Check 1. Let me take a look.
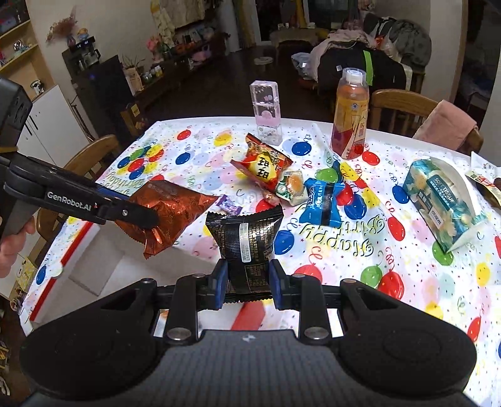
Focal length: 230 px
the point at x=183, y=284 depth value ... 9 cm.
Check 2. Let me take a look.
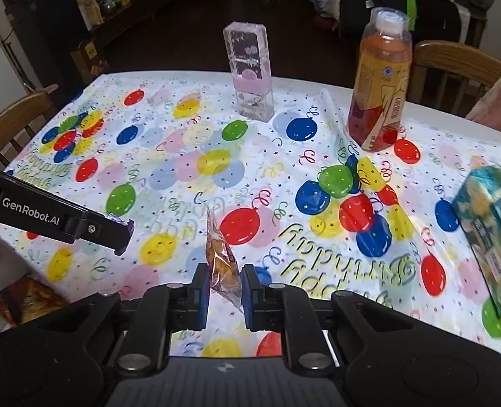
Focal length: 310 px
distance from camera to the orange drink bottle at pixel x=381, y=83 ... 31 cm.
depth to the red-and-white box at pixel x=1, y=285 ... 27 cm.
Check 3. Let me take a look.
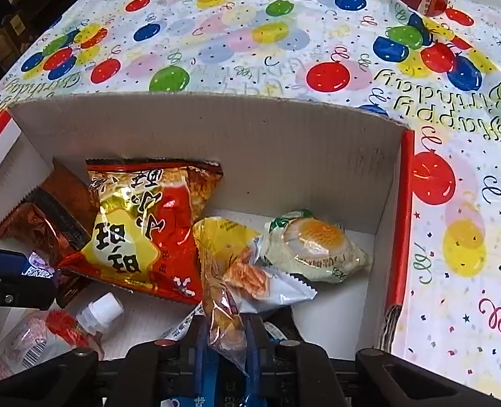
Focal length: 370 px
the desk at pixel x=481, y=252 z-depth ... 24 cm.
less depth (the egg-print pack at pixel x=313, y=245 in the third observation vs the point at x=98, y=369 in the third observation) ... The point at x=98, y=369 in the third observation.
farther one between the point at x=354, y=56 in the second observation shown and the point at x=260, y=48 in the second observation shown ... The point at x=354, y=56 in the second observation shown.
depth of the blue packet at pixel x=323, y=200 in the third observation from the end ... 36 cm.
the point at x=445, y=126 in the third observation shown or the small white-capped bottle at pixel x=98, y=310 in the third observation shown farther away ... The point at x=445, y=126 in the third observation shown.
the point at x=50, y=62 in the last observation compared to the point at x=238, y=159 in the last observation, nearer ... The point at x=238, y=159 in the last observation.
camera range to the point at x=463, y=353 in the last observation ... 21 cm.
